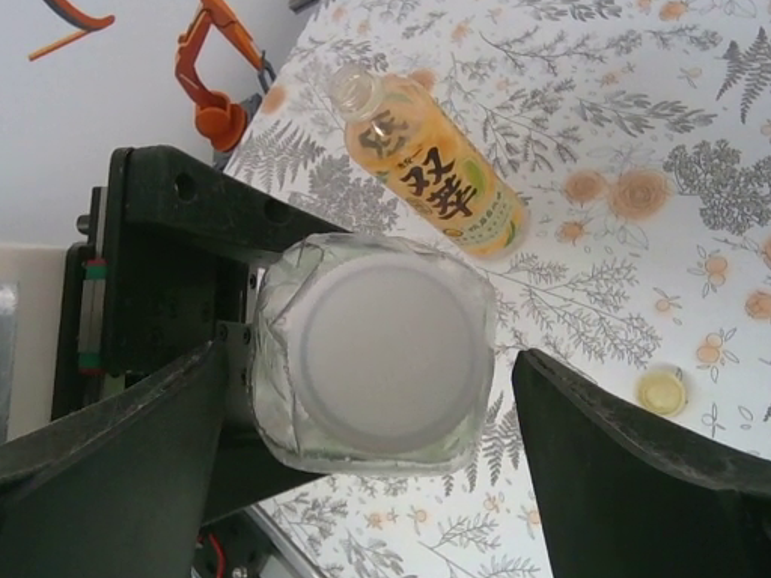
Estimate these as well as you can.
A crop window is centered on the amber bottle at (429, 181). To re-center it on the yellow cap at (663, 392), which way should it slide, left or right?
right
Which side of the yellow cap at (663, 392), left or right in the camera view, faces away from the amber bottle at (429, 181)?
right
